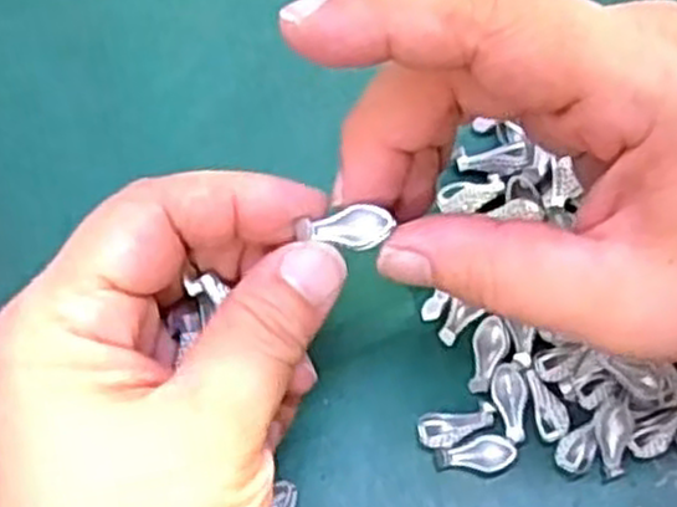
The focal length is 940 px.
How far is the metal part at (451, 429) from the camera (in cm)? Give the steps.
Edge pixels: (417, 435), (494, 419)
Physical size ≈ 2.2 cm
Size in the image = √((494 - 417)² + (435 - 419)²) = 79 px
Distance = focal length · physical size / size in the image = 940 · 2.2 / 79 = 26.2 cm
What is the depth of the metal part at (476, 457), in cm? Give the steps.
Edge pixels: (440, 468), (511, 441)
Physical size ≈ 2.1 cm
Size in the image = √((511 - 440)² + (468 - 441)²) = 76 px
Distance = focal length · physical size / size in the image = 940 · 2.1 / 76 = 26.0 cm
